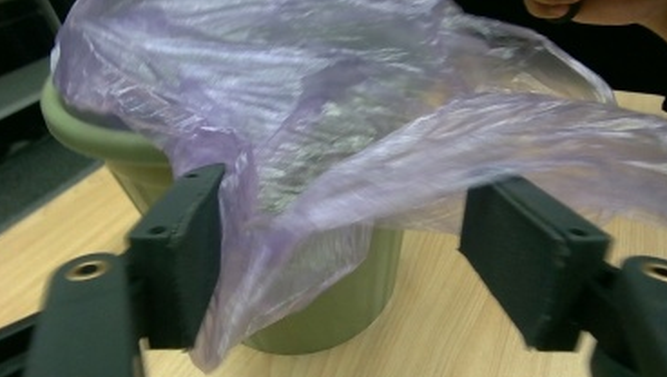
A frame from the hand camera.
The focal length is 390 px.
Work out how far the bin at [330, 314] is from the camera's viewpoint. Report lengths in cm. The bin at [330, 314] is at a depth of 25.5 centimetres.
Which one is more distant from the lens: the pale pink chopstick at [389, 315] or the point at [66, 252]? I'd need a view that shows the pale pink chopstick, and this one doesn't.
